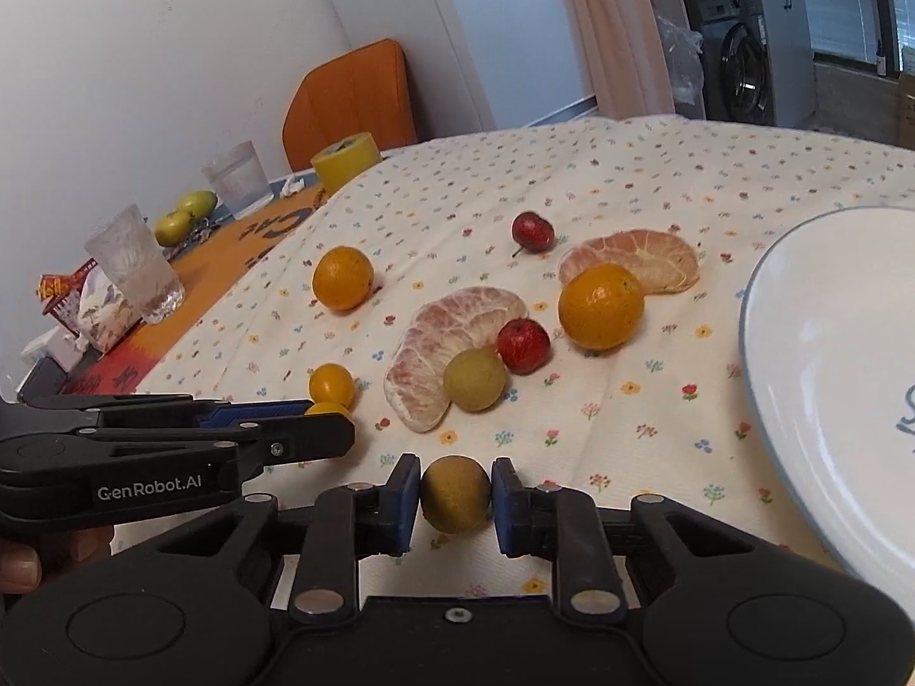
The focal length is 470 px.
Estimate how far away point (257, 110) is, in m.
1.094
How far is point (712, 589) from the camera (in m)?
0.054
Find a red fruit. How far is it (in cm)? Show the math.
Location: (524, 343)
Edge pixels: (510, 321), (538, 368)
Span in the image = sqrt((538 - 510)^2 + (368 - 321)^2) = 55 px
Physical span: about 2.4 cm
Depth = focal length * physical span / span in the image = 470 * 2.4 / 55 = 20.5 cm
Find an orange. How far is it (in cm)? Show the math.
Location: (601, 306)
Edge pixels: (579, 273), (624, 341)
Span in the image = sqrt((624 - 579)^2 + (341 - 273)^2) = 82 px
Physical span: about 3.5 cm
Depth = focal length * physical span / span in the image = 470 * 3.5 / 82 = 20.1 cm
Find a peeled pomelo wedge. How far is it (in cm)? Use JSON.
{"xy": [464, 320], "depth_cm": 23.2}
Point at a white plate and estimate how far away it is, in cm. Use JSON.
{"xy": [846, 303], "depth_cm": 15.2}
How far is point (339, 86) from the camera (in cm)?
104.4
